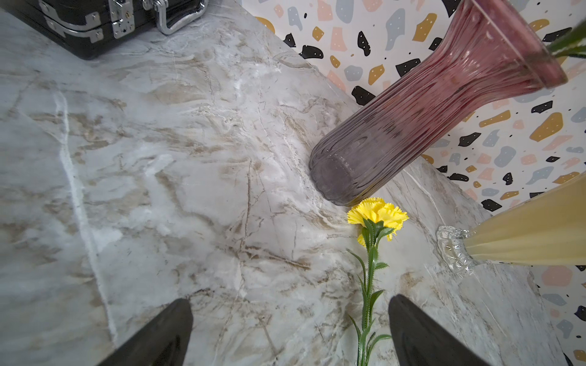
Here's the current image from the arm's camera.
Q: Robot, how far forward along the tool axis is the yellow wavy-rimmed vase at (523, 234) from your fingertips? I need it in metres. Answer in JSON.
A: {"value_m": 0.162}
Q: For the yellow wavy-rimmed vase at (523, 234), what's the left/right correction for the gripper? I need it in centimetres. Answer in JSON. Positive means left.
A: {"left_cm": -32.0}
